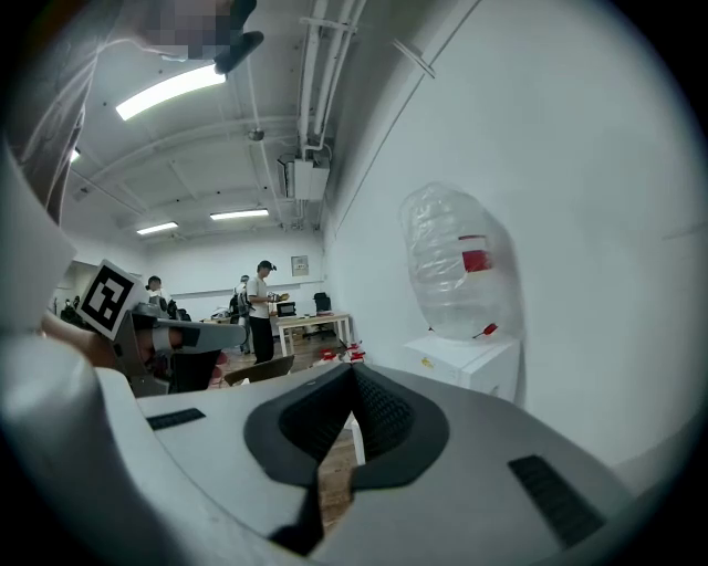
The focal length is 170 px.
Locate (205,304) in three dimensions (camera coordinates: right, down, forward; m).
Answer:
(-4.235, 0.676, 3.799)

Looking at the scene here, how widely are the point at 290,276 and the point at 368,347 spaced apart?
3421 millimetres

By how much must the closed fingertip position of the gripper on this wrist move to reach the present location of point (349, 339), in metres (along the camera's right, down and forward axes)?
(-0.062, 0.826, 2.286)

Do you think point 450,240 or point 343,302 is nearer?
point 450,240

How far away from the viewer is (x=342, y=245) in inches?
103.76

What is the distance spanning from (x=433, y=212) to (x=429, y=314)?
315 mm

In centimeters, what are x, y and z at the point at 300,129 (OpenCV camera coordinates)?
(-58.9, -167.3, 141.7)

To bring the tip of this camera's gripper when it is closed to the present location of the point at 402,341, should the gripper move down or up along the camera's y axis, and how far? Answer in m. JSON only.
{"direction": "down", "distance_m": 0.381}

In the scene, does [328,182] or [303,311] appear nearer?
[303,311]

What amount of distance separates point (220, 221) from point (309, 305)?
146.52 inches

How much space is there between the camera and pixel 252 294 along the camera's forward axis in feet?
7.894

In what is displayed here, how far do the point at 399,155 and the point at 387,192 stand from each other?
0.283 metres

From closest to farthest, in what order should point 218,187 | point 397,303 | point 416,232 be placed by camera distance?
point 416,232 → point 397,303 → point 218,187

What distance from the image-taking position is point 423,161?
29.19 inches

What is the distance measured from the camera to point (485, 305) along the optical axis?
38.4cm

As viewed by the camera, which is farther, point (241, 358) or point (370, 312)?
point (241, 358)

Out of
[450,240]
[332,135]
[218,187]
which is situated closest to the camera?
[450,240]

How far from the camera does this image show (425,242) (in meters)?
0.468

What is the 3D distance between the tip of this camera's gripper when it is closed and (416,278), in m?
0.460

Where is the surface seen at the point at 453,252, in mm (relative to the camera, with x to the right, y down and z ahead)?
(273, -78, 415)

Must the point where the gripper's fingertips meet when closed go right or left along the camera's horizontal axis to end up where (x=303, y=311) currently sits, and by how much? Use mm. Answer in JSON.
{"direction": "left", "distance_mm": 725}

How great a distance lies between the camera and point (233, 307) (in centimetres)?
256.9

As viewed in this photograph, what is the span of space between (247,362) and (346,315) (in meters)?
2.153

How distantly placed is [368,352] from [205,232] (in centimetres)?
548.6

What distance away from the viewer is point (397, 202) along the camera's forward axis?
3.418ft

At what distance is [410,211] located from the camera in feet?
1.627

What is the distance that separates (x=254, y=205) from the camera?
3463 mm
